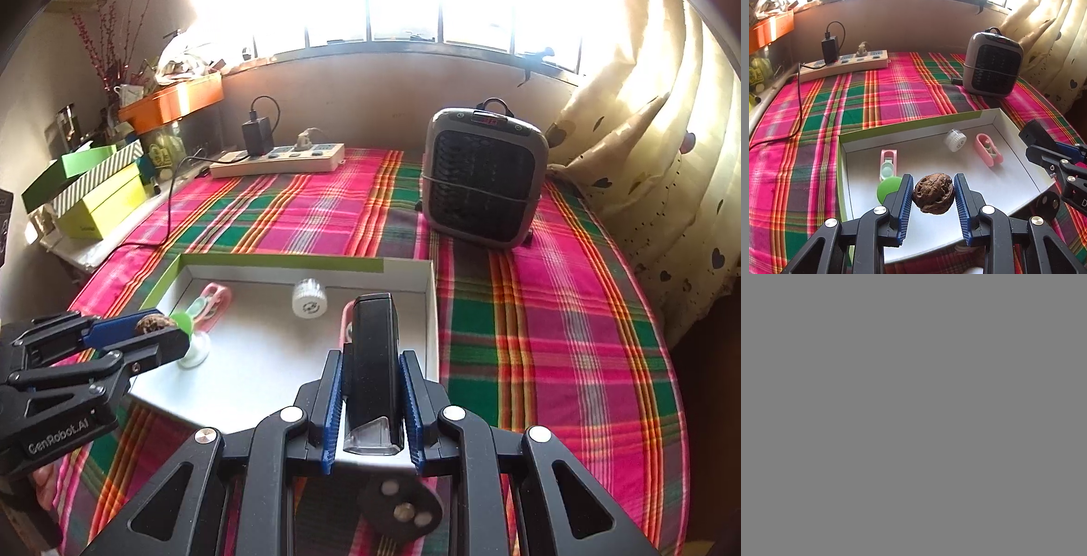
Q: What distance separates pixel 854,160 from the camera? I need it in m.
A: 0.20 meters
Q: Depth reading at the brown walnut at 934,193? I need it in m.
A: 0.10 meters
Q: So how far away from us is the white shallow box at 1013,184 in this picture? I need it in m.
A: 0.19 meters
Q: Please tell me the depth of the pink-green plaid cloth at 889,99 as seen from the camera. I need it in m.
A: 0.29 meters
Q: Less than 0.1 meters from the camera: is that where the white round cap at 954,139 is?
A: no
